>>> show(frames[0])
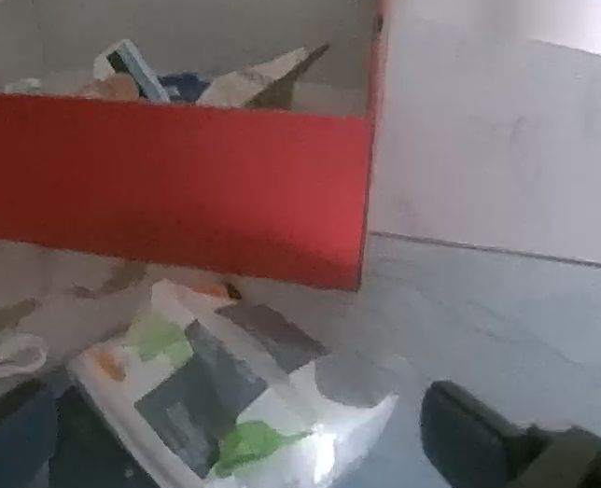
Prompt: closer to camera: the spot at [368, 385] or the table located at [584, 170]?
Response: It looks like the spot at [368, 385] is nearer.

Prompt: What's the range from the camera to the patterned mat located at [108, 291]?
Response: Around 36.1 cm.

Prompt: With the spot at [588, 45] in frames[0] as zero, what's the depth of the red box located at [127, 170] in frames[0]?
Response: Looks like -88.8 cm.

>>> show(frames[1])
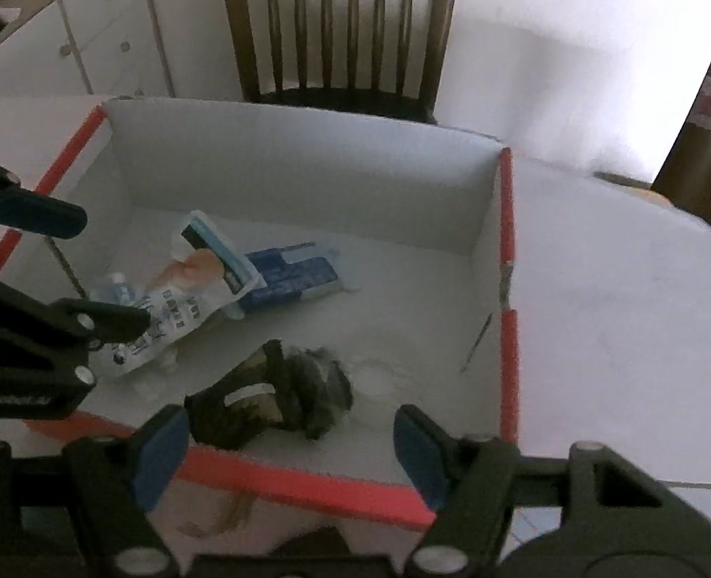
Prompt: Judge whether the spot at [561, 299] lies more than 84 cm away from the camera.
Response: no

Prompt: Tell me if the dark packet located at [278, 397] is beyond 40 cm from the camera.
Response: no

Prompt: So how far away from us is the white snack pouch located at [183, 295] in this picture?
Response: Depth: 30.3 cm.

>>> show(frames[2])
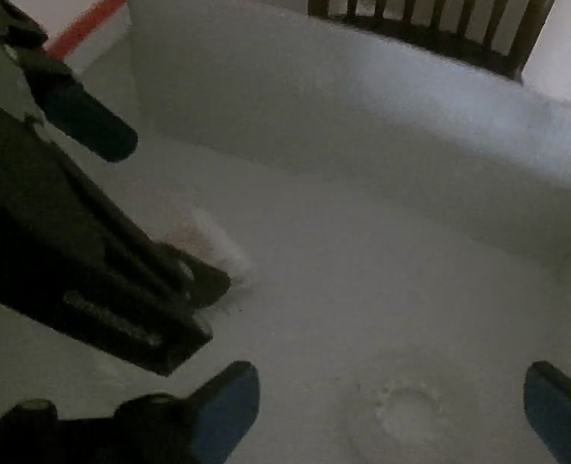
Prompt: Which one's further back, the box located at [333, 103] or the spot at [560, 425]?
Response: The farther one is the box located at [333, 103].

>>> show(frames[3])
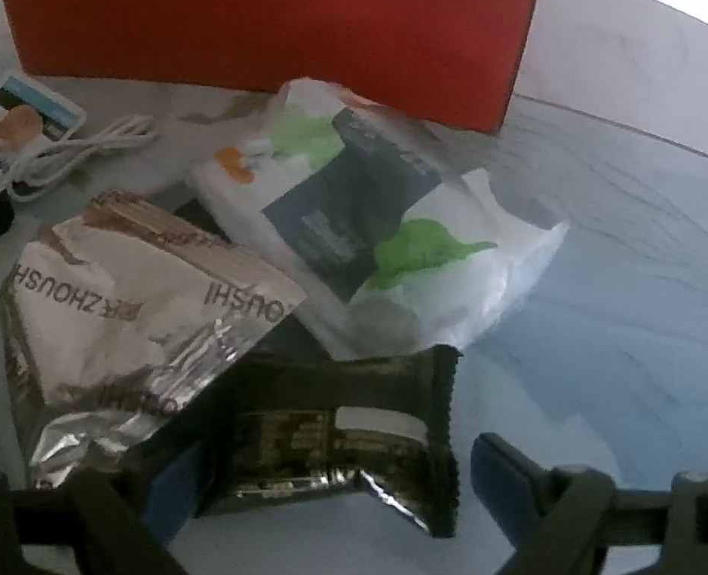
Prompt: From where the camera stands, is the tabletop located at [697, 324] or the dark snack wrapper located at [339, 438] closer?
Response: The dark snack wrapper, by the look of it.

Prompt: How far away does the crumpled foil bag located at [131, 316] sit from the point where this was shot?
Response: The crumpled foil bag located at [131, 316] sits about 14.3 cm away.

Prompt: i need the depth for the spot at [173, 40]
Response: I'd estimate 25.4 cm.

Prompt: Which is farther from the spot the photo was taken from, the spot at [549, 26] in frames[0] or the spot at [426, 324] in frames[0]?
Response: That's the spot at [549, 26] in frames[0].

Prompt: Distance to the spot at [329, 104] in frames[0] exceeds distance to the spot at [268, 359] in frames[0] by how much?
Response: The gap is 22.2 cm.

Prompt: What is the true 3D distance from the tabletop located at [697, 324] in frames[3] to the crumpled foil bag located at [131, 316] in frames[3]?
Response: Around 21.3 cm.

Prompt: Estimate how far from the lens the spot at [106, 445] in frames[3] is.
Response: It's roughly 13.8 cm from the lens.

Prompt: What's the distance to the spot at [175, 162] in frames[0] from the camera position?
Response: I'd estimate 31.9 cm.

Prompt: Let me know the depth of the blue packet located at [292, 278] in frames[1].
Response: Estimated at 33.1 cm.

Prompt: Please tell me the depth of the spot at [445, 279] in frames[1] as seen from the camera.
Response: It's about 36.4 cm away.

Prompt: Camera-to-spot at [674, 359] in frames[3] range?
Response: Around 19.2 cm.

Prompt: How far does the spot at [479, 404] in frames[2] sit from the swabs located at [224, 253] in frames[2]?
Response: About 14.4 cm, straight-line.

